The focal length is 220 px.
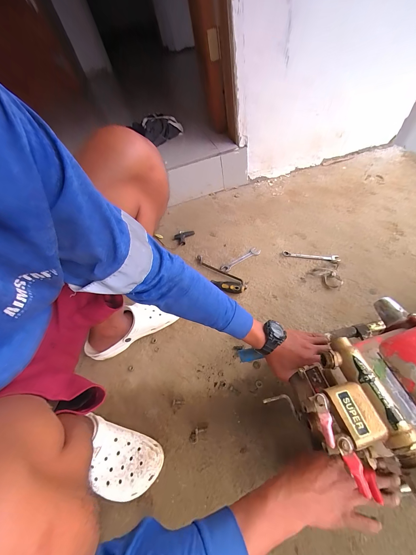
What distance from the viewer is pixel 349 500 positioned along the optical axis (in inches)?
11.59

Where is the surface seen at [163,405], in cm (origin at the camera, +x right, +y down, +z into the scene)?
(-10.5, 30.8, 52.4)

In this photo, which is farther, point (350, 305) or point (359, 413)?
point (350, 305)

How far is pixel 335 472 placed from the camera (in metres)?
0.310

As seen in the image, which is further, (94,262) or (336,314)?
(336,314)

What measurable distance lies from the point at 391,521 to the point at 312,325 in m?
0.387

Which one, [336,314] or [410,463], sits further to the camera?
[336,314]

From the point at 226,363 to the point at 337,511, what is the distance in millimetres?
327

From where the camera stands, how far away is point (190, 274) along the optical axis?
391 millimetres

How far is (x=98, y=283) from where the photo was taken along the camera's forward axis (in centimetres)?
30.5

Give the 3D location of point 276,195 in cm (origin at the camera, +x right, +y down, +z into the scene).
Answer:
(29.8, -35.2, 96.8)

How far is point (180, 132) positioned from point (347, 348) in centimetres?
111.8

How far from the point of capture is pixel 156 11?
167.9cm

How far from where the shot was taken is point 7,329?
0.244 metres

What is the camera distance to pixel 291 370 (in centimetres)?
44.3

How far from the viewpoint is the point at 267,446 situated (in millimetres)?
445

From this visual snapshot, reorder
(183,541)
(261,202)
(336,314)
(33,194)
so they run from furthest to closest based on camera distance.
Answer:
(261,202), (336,314), (183,541), (33,194)

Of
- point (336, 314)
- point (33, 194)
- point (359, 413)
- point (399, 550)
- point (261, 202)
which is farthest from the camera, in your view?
point (261, 202)

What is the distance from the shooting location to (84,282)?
312 mm

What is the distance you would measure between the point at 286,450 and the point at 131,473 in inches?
12.25

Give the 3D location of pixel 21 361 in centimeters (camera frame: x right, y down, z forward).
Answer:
(-20.2, 9.2, 24.8)

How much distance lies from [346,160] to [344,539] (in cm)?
138.0

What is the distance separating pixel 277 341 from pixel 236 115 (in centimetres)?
80.6
